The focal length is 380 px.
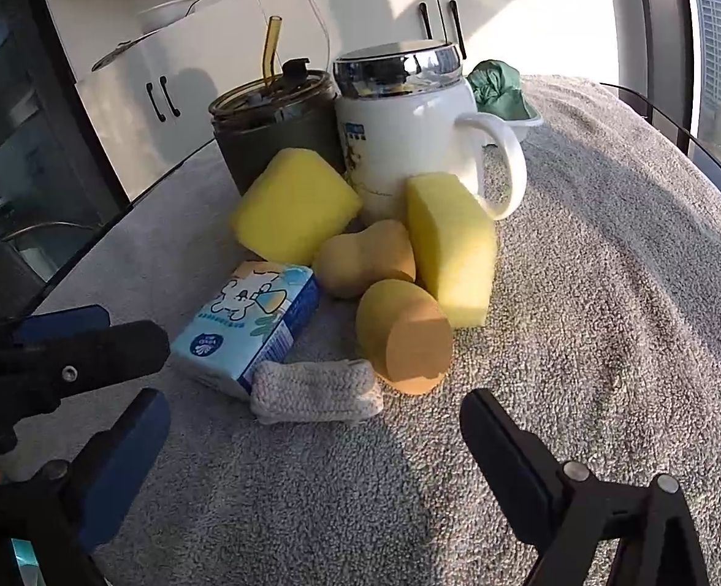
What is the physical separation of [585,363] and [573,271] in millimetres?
64

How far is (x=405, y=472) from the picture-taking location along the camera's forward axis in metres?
0.134

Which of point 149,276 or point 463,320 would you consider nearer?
point 463,320

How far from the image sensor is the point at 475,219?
5.97 inches

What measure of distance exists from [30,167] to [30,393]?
185.2cm

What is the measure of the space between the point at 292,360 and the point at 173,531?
0.337 feet

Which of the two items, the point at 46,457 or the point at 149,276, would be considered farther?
the point at 149,276

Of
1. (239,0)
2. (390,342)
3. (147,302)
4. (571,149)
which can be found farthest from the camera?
(239,0)

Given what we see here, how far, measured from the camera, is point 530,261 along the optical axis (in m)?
0.207

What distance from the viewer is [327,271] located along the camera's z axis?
197mm

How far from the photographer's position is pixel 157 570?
10.7 cm

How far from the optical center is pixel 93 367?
0.091 m

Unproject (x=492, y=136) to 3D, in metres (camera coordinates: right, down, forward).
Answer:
(0.068, -0.078, 0.170)

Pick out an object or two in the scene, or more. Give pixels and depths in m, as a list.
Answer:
- green cloth [496,89]: 0.343 m
- blue tissue pack [251,325]: 0.173 m
- small knitted white cloth [316,398]: 0.146 m

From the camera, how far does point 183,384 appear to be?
18.6cm

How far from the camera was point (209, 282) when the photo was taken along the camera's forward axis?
0.253 m

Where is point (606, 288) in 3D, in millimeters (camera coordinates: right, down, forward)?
(138, -2, 177)

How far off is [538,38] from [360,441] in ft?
2.614
